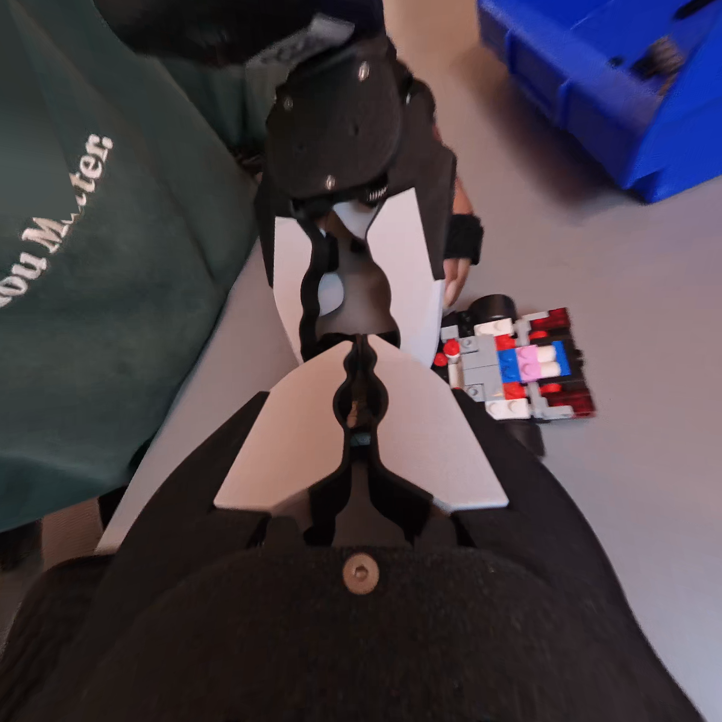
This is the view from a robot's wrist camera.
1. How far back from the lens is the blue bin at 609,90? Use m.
0.135 metres
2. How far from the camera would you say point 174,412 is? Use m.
0.286 metres
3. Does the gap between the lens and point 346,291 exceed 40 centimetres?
no
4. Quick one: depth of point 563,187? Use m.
0.184 metres
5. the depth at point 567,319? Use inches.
5.3 inches
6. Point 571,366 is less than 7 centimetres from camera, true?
no
